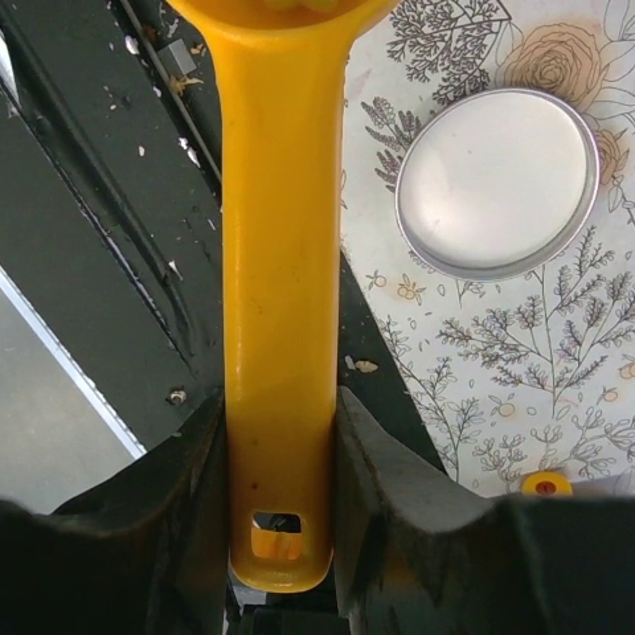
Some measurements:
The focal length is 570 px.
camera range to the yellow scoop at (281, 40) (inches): 3.8
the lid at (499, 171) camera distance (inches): 9.9
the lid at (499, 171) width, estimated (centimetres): 8.5
